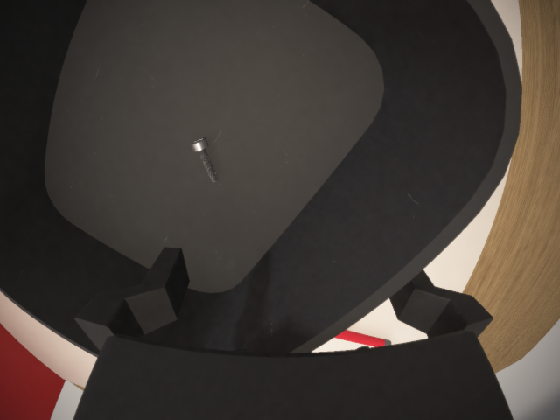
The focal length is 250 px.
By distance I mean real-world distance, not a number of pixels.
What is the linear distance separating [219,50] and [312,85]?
0.043 m

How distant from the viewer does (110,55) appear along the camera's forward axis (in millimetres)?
87

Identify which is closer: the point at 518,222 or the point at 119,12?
the point at 119,12

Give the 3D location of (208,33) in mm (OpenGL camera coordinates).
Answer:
(-30, 75, -87)

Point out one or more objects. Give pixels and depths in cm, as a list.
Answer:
- bolt [206, 157]: 11.2 cm
- bin [286, 126]: 11.1 cm
- pen [362, 339]: 20.0 cm

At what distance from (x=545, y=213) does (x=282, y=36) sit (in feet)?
6.023

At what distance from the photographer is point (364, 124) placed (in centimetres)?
11.0

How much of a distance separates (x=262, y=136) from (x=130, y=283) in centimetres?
12.3

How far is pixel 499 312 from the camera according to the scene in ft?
4.808

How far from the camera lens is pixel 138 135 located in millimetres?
109

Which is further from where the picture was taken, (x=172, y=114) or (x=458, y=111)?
(x=172, y=114)

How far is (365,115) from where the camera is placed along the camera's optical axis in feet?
0.352

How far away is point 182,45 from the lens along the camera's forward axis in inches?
3.50

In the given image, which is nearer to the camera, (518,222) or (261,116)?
(261,116)

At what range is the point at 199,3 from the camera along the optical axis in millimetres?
79

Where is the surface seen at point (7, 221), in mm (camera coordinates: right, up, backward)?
(-160, -7, -87)

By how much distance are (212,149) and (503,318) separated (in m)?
2.720

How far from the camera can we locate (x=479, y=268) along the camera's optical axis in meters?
1.130
